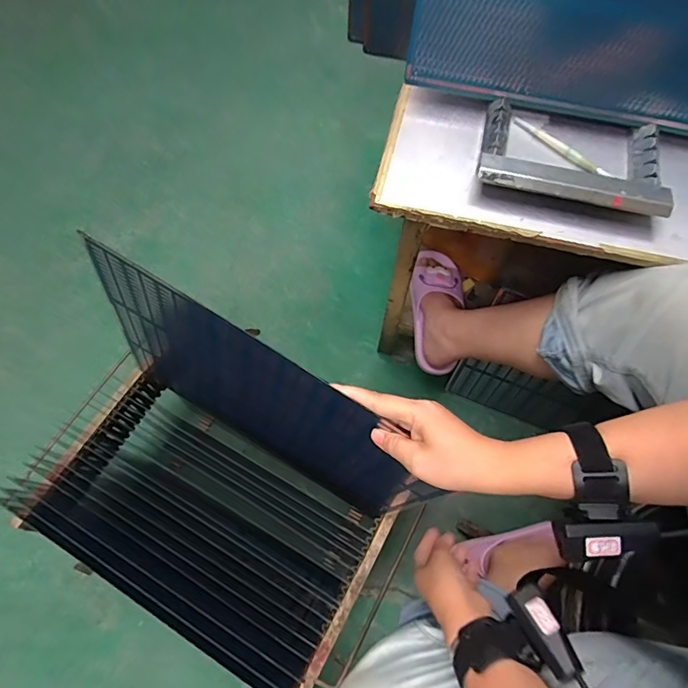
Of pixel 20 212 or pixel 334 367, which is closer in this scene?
pixel 334 367

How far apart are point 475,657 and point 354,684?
0.486ft

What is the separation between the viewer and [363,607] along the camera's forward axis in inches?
32.71

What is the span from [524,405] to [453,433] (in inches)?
24.69

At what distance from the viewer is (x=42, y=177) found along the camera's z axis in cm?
122.1

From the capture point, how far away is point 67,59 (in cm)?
144.8

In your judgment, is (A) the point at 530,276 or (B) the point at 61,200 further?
(B) the point at 61,200

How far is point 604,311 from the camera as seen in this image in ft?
1.678

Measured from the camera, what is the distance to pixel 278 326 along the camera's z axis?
3.438 ft

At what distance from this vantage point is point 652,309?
460mm

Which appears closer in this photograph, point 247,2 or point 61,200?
point 61,200

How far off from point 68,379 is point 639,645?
105.2 centimetres

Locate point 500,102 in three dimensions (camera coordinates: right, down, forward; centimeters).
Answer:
(18.6, -28.7, 54.4)

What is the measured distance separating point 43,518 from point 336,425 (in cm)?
38.0

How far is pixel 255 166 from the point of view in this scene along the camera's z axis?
1.269 metres

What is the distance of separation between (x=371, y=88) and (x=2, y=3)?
1291mm

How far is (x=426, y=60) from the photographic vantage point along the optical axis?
540 mm

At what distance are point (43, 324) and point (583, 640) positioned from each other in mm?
1116

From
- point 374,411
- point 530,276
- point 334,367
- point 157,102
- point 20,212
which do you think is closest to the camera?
point 374,411

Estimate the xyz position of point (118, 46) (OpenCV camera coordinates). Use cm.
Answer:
(-72.8, -96.0, 147.6)

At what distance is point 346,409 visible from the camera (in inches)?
17.37

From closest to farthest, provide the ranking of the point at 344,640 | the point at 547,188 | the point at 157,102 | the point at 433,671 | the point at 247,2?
1. the point at 433,671
2. the point at 547,188
3. the point at 344,640
4. the point at 157,102
5. the point at 247,2

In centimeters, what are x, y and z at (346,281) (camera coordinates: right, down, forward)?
(0.5, -15.3, 111.1)
